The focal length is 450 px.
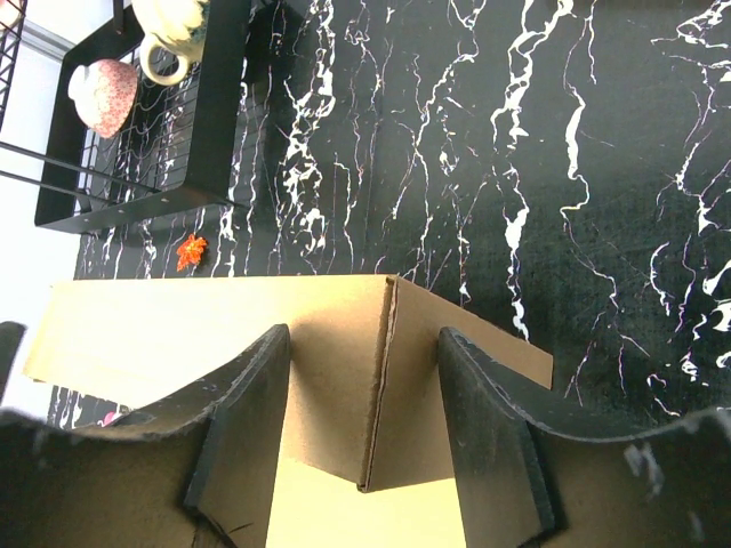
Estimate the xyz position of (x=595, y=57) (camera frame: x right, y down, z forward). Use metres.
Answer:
(0.145, -0.142, 0.285)

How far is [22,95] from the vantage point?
684 mm

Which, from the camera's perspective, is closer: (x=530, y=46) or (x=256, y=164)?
(x=530, y=46)

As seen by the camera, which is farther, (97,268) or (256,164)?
(97,268)

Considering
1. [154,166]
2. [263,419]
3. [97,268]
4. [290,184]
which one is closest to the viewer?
[263,419]

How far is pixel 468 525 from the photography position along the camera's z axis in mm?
105

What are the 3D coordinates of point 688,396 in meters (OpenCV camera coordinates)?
(0.163, 0.061, 0.227)

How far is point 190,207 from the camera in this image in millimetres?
496

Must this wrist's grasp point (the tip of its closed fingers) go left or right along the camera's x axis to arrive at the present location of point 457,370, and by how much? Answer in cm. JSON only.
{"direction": "right", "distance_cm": 2.5}

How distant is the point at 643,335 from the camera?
24.3 cm

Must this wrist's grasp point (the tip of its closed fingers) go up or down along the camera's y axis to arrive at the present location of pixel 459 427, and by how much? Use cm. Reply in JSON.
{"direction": "down", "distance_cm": 1.9}

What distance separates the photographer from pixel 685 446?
0.125ft

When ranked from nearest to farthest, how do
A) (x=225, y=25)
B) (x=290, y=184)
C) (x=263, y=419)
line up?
(x=263, y=419) → (x=290, y=184) → (x=225, y=25)

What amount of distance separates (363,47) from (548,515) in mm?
429

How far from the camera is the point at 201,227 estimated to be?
520mm

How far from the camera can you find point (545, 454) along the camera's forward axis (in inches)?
2.39

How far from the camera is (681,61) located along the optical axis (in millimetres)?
256

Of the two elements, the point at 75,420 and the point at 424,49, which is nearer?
the point at 424,49

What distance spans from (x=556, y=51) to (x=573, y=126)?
0.058 m

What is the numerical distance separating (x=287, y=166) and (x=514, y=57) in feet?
0.757

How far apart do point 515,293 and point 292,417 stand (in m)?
0.193

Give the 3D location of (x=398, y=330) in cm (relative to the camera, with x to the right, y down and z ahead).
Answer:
(0.8, 1.6, 13.5)

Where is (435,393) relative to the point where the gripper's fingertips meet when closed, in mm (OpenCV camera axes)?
(24, 20, 5)

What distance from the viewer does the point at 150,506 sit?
0.186 feet

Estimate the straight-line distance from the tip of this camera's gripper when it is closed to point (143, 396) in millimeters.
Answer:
111

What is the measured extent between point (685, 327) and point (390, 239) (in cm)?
20.3

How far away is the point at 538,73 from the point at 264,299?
258mm
